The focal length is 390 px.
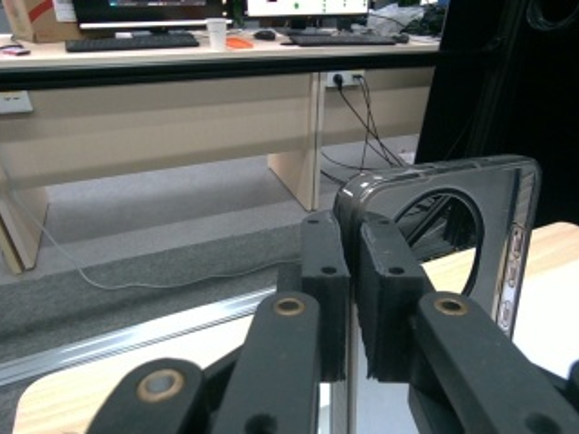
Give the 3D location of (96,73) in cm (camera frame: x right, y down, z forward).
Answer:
(-43.6, -32.7, 91.4)

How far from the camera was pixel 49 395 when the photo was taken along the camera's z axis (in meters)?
0.389

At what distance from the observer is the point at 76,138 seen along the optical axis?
4.654ft

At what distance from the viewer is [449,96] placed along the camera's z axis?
138.1 centimetres

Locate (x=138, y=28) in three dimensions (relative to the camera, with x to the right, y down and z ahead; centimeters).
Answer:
(-61.9, -77.9, 164.7)

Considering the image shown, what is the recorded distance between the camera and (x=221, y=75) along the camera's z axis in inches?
40.29

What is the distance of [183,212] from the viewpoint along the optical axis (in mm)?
1940

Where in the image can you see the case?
(400, 185)

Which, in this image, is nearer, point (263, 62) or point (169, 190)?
point (263, 62)

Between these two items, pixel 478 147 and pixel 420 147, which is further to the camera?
pixel 420 147

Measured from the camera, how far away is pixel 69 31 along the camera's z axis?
156.0cm

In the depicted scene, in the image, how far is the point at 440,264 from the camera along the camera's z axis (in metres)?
0.547

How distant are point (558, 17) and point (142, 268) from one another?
5.393ft

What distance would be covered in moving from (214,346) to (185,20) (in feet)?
5.360

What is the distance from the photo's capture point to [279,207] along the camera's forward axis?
1.981 meters

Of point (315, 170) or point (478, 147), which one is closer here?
point (478, 147)

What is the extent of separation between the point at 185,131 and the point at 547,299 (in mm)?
1365

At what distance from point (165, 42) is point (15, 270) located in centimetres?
103.1
